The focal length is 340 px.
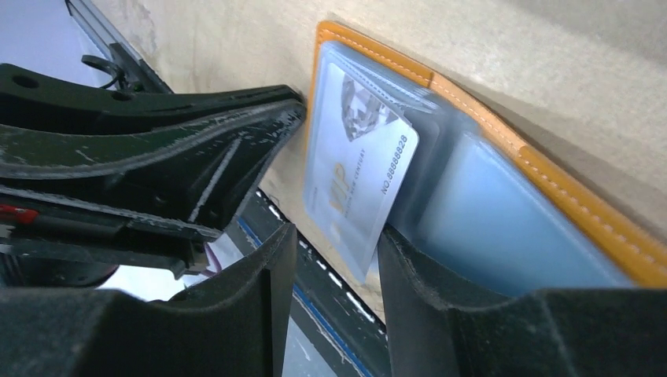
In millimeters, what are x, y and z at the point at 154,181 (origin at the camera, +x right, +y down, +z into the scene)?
(-84, -6, 154)

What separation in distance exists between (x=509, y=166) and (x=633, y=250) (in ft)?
0.12

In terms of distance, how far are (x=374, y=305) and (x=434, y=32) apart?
6.46 inches

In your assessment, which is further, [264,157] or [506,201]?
[264,157]

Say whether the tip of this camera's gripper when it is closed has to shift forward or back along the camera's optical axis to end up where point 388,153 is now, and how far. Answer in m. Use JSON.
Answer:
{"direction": "back", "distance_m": 0.031}

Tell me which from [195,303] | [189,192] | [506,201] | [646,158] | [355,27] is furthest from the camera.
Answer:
[189,192]

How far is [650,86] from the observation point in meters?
0.08

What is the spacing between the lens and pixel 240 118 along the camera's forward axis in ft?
0.51

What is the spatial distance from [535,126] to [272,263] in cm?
8.8

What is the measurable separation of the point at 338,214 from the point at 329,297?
0.385 feet

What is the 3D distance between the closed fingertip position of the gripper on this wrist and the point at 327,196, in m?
0.02

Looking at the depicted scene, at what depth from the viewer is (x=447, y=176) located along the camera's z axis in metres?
0.12

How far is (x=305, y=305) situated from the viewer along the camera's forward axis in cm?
28.6

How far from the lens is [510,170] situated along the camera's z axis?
0.10m

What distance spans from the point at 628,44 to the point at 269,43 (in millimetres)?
156

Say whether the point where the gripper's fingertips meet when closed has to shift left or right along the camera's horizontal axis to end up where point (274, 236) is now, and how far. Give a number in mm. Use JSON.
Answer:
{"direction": "left", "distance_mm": 22}

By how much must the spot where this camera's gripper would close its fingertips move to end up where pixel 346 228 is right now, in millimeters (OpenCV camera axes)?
(5, 0, 7)

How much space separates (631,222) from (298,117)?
0.14m

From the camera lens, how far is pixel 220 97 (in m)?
0.16

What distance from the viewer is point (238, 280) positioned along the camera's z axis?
0.08 metres

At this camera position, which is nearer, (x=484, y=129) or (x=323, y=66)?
(x=484, y=129)

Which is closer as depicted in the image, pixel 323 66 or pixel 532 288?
pixel 532 288

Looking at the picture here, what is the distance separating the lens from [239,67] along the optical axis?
21.8 centimetres

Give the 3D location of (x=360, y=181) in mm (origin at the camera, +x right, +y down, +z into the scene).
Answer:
(8, -5, 137)

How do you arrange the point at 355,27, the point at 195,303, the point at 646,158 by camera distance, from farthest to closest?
the point at 355,27 > the point at 646,158 > the point at 195,303

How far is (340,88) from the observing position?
131 mm

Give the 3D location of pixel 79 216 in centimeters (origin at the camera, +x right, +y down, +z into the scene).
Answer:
(-10.0, 0.8, 13.0)
